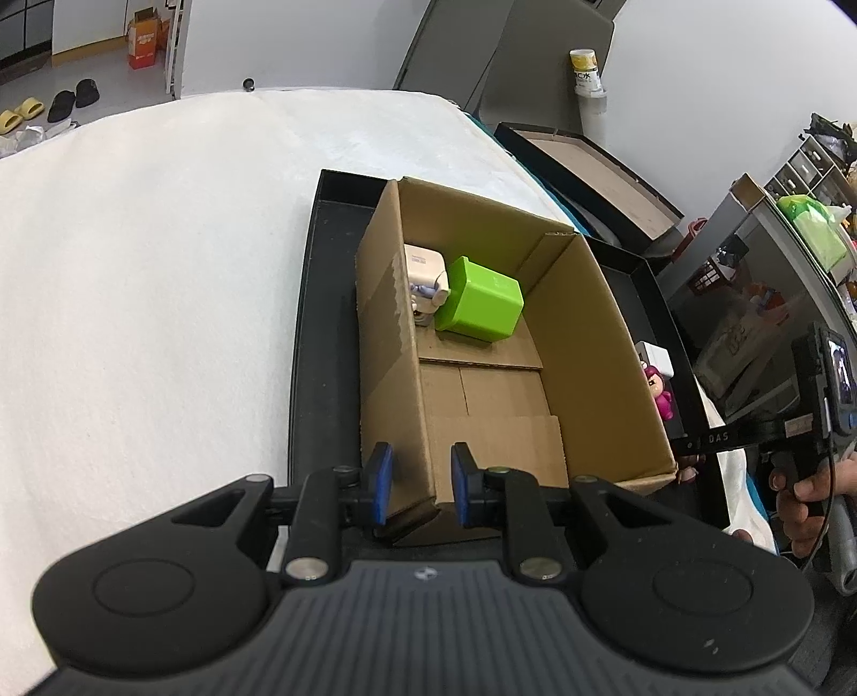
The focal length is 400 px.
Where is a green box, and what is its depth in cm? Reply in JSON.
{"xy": [479, 304], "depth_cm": 27.5}
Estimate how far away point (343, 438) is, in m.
0.239
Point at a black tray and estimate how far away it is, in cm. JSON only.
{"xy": [326, 300], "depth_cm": 29.1}
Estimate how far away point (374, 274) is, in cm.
24.0
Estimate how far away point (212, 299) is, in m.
0.262
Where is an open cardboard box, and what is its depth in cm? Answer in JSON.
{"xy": [579, 333], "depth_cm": 28.3}
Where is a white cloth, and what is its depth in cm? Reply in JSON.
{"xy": [159, 267], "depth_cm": 25.8}
